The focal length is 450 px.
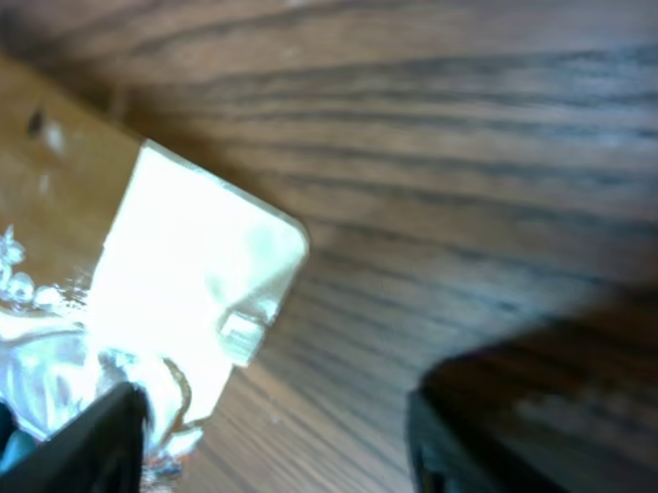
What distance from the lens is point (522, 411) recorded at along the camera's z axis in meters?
0.084

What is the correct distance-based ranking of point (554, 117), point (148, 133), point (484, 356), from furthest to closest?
point (148, 133)
point (484, 356)
point (554, 117)

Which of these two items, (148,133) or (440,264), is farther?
(148,133)

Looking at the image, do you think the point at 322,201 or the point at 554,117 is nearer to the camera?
the point at 554,117

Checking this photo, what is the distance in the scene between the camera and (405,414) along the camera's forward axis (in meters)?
0.103

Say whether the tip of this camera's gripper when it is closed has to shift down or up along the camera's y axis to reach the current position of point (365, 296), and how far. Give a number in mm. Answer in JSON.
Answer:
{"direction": "up", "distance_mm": 24}

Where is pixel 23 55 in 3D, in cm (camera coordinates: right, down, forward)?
(-11.1, -7.0, 15.1)

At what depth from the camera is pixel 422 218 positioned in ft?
0.267

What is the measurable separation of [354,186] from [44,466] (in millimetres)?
68

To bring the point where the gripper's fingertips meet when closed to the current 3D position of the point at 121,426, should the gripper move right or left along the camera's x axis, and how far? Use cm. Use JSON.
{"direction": "left", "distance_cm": 2.8}

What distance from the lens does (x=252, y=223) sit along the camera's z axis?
0.102 meters

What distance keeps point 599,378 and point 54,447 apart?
0.278ft

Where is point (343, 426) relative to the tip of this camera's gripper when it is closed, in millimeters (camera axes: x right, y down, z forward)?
(13, 13, 23)

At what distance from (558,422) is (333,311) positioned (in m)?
0.048

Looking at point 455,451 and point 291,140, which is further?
point 291,140

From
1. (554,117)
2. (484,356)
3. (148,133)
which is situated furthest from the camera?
(148,133)

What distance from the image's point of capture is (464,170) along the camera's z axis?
74mm

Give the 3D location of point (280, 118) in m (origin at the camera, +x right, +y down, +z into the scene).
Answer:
(-0.010, -0.027, 0.092)

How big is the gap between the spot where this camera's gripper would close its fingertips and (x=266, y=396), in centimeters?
4.3

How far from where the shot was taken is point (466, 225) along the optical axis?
0.253 feet

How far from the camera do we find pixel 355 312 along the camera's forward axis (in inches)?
3.93

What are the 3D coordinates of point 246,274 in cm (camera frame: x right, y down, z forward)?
(-2.0, 0.7, 10.7)

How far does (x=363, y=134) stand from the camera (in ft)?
0.269

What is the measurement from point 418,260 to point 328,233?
0.021m

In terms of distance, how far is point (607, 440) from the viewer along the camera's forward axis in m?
0.077
